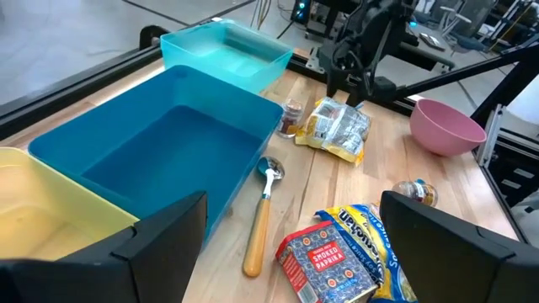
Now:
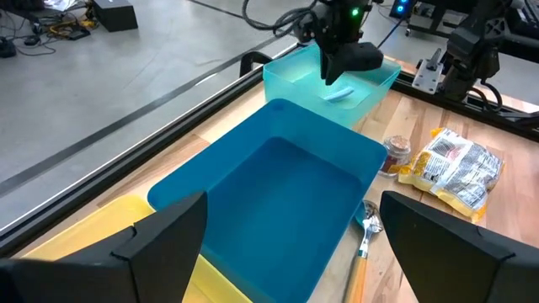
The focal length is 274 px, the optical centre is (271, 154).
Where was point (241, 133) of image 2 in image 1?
[141, 95]
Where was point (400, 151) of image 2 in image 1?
[295, 112]
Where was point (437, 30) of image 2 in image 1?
[330, 35]
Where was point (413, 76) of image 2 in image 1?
[306, 59]
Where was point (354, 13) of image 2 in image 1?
out of view
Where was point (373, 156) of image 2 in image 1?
[271, 115]
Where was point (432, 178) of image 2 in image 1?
[321, 135]
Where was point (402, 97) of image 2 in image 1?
[298, 77]
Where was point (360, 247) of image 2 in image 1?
[264, 192]
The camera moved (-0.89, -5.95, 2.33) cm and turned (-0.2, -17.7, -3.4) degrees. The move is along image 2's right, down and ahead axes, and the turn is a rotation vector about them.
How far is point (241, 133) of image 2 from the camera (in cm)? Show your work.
Same point in image 1: (141, 95)
Lens distortion: small
With the camera's turn undone = (141, 95) rotated by (0.2, 17.7, 3.4) degrees = (237, 95)
Parallax in y = 95 - 133 = -38 px
Pixels from centre = 95 - 154 = -59 px
Depth = (focal length × move down - pixels from centre × move ahead) / parallax = (274 × (-5.95) - (-59) × 2.33) / (-38) = (-1630.3 - (-137.47)) / (-38) = -1492.83 / (-38) = 39.3 cm
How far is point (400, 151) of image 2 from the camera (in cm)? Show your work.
Same point in image 1: (295, 112)
Lens distortion: small
With the camera's turn undone = (295, 112) rotated by (0.2, 17.7, 3.4) degrees = (388, 112)
Parallax in y = 112 - 151 = -39 px
Pixels from centre = 112 - 154 = -42 px
Depth = (focal length × move down - pixels from centre × move ahead) / parallax = (274 × (-5.95) - (-42) × 2.33) / (-39) = (-1630.3 - (-97.86)) / (-39) = -1532.44 / (-39) = 39.3 cm
